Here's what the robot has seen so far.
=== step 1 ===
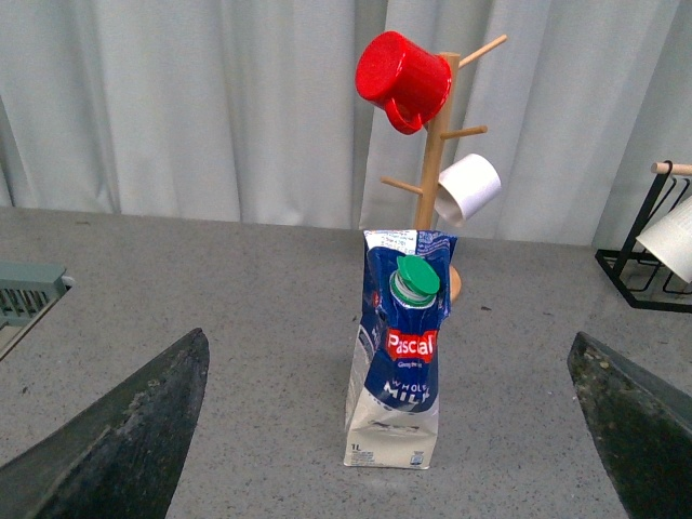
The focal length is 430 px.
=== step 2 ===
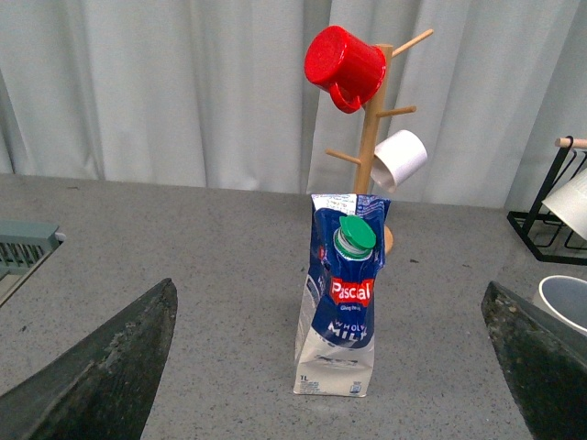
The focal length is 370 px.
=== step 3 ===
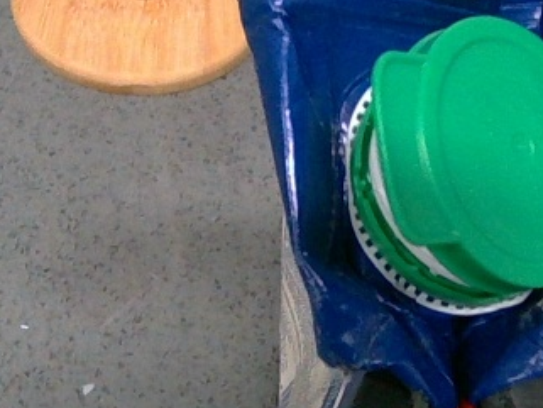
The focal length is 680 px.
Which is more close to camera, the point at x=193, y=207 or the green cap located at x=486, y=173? green cap located at x=486, y=173
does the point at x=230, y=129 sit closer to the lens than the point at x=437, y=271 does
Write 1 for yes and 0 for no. 0
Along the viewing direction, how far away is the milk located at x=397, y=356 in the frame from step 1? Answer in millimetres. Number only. 272
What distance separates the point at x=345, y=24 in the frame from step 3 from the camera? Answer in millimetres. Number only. 86
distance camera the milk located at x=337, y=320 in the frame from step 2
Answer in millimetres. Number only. 277
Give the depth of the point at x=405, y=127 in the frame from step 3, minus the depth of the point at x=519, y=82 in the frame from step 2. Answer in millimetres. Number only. -513
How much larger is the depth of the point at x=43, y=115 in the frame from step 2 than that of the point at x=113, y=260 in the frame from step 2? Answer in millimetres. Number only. 133
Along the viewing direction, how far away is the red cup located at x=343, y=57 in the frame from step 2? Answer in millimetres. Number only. 388
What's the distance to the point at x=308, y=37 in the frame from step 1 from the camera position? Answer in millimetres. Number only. 562
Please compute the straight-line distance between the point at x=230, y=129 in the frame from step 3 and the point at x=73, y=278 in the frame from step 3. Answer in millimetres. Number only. 102
